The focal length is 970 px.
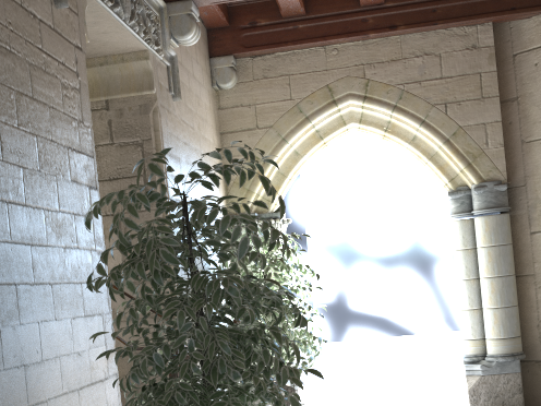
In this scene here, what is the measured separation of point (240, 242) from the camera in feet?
9.75

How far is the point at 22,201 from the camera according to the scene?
334 centimetres

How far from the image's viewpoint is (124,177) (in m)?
5.59

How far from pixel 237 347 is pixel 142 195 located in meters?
0.56

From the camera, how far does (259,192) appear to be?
25.0 feet

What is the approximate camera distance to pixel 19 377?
310 centimetres

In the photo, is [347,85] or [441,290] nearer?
[347,85]

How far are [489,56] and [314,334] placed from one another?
2598 millimetres

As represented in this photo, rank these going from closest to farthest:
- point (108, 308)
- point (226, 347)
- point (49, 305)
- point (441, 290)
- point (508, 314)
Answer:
point (226, 347) → point (49, 305) → point (108, 308) → point (508, 314) → point (441, 290)

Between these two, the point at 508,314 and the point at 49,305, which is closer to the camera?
the point at 49,305

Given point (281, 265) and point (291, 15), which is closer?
point (281, 265)

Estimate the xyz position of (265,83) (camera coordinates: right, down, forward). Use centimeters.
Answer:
(-4, -91, 761)

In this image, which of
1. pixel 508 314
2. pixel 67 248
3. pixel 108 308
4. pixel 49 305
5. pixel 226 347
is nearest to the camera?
pixel 226 347

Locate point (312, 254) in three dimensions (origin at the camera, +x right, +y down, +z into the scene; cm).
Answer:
(40, 50, 934)

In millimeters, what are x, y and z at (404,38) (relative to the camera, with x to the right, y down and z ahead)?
(1003, -1223, 7503)

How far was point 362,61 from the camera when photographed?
7.53 m

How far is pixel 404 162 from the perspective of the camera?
30.5ft

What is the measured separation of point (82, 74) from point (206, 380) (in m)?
1.80

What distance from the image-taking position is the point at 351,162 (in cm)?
936

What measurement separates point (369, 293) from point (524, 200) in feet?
7.27

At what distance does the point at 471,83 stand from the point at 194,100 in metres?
2.14

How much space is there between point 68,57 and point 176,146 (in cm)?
193

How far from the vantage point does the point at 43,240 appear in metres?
3.49
